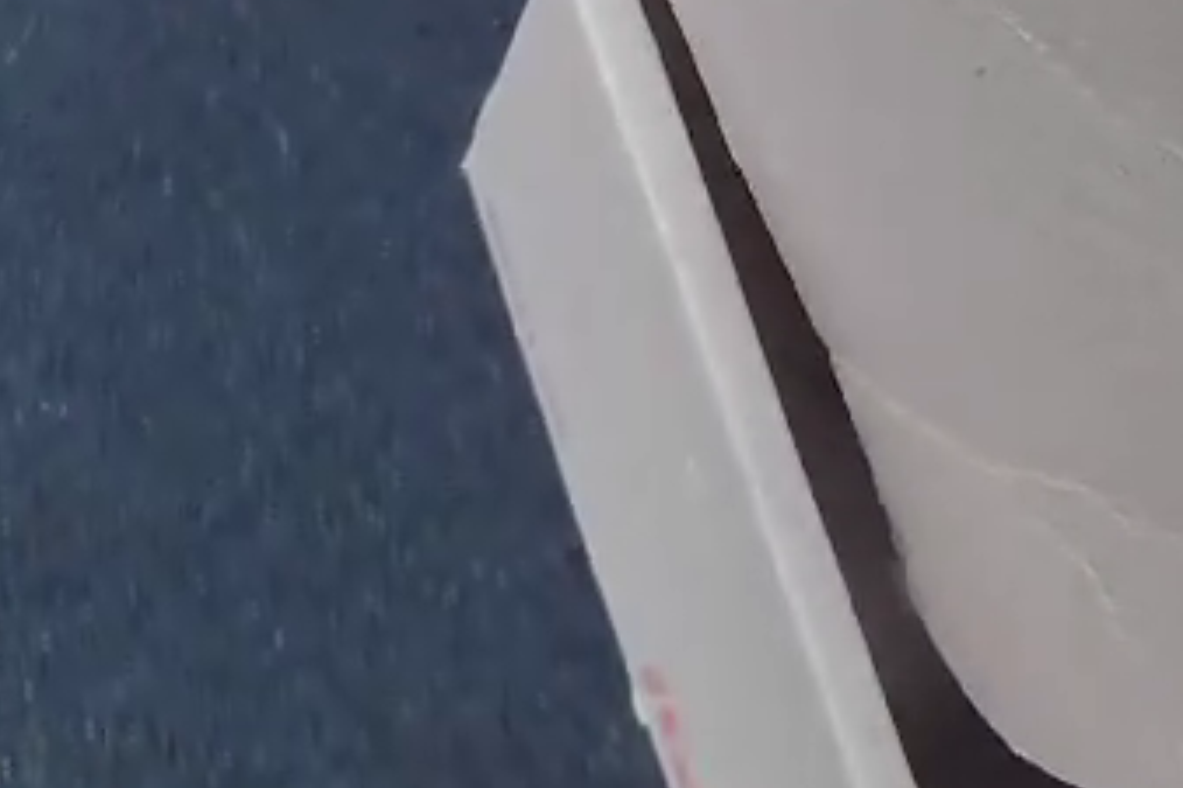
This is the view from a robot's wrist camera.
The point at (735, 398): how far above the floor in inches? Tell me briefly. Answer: It's 3.5 inches up.
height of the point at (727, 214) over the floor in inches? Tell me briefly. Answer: It's 3.5 inches up.
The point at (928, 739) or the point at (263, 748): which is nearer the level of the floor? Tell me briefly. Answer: The point at (263, 748) is lower.
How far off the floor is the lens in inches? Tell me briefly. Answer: The camera is at 10.2 inches.
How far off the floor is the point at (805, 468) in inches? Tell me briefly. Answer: It's 3.5 inches up.
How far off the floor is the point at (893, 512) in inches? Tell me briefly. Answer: It's 3.5 inches up.
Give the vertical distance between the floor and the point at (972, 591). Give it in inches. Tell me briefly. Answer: Its height is 3.5 inches.
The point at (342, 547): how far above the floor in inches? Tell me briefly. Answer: Its height is 0.0 inches.
